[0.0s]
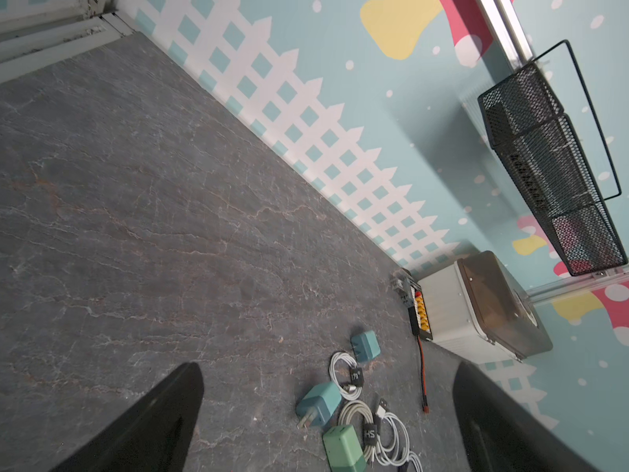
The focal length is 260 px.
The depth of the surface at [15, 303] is 8.6 inches.
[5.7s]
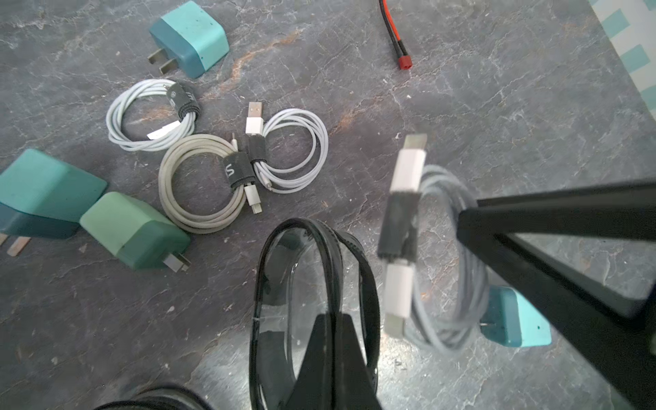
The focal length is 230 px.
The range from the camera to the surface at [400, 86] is 9.8 inches.
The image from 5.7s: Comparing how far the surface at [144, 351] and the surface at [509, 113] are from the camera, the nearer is the surface at [144, 351].
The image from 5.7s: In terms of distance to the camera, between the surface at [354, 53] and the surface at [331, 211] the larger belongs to the surface at [354, 53].
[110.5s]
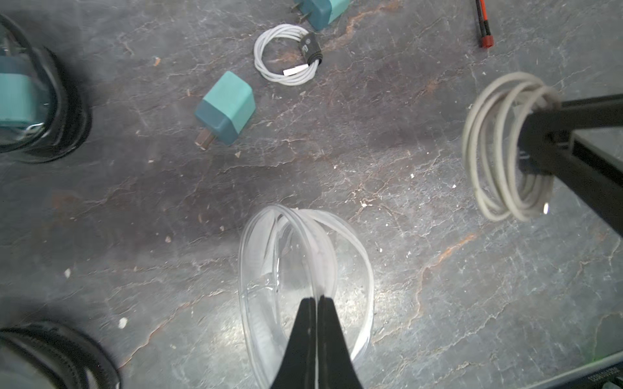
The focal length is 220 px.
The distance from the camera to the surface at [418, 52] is 10.1 inches.
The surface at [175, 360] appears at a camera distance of 7.5 inches.
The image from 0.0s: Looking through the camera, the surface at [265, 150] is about 20.9 inches away.
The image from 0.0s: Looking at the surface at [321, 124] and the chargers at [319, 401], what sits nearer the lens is the chargers at [319, 401].
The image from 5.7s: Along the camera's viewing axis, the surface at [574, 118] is 11.2 inches out.
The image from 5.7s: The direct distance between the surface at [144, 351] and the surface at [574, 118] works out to 19.4 inches.
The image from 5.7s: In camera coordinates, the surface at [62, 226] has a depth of 6.1 inches.
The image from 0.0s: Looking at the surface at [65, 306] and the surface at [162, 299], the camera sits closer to the surface at [65, 306].
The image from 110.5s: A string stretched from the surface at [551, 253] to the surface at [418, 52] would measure 11.0 inches.
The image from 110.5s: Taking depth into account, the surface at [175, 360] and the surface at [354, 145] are 9.9 inches apart.
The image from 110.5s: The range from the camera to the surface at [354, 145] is 9.2 inches.
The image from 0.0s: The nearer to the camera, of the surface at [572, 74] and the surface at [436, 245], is the surface at [572, 74].
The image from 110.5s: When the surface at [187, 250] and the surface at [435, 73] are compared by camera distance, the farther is the surface at [435, 73].
